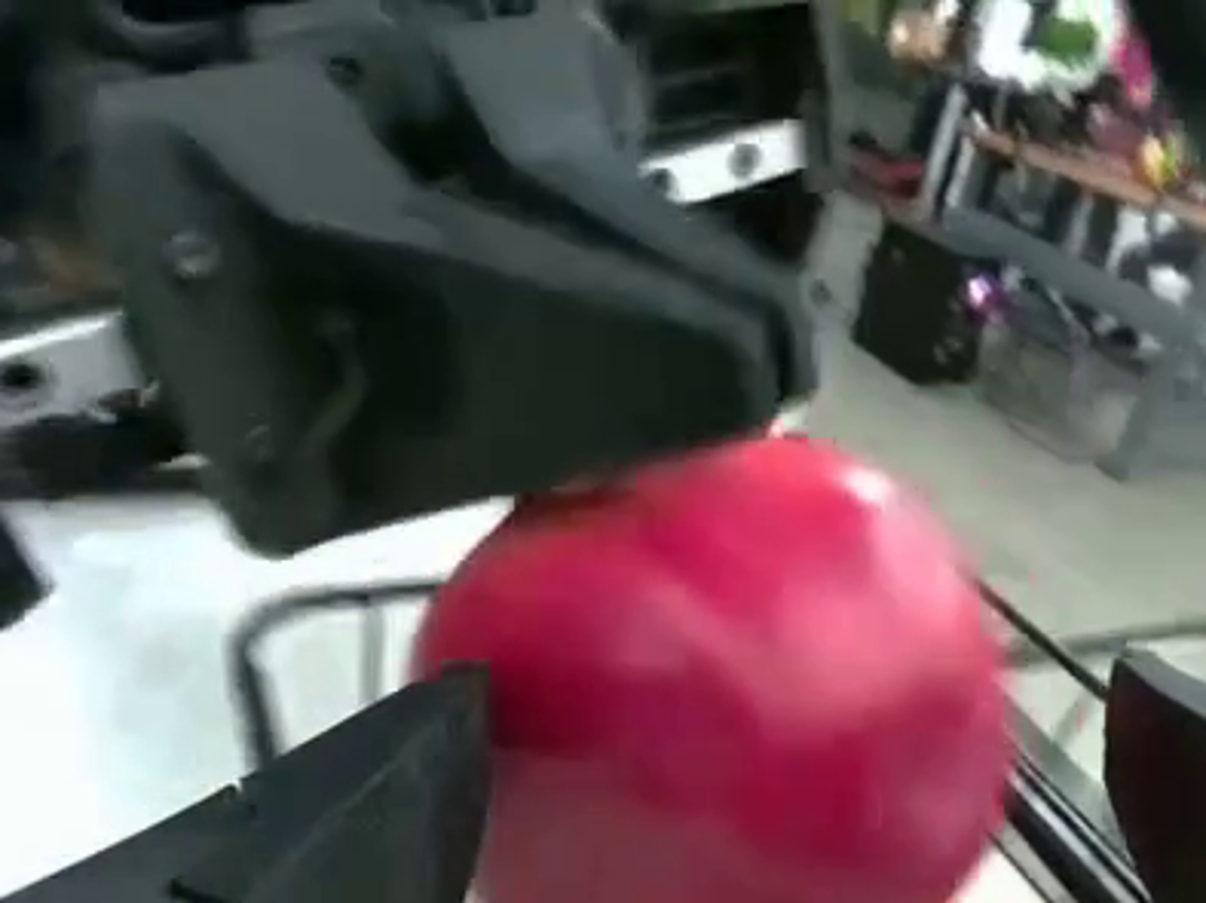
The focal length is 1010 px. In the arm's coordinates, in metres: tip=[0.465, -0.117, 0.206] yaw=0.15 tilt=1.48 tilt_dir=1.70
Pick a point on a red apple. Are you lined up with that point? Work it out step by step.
Red apple: at (720, 717)
Where the gripper would land, going straight down: (826, 716)
Offset right in the image ≈ -0.012 m
Offset up in the image ≈ -0.006 m
Image right, in the arm's axes = (cos(yaw), sin(yaw)) = (cos(0.15), sin(0.15)) = (0.989, 0.149)
Image up, in the arm's axes = (-sin(yaw), cos(yaw)) = (-0.149, 0.989)
Move = offset right × image right + offset up × image up = -0.012 × (0.989, 0.149) + (-0.006) × (-0.149, 0.989) = (-0.011, -0.008) m
New position = tip + move = (0.465, -0.117) + (-0.011, -0.008) = (0.454, -0.125) m
Distance to move = √((-0.011)² + (-0.008)²) = 0.014 m
Lined up (within 0.02 m)? 0.014 < 0.02, so yes
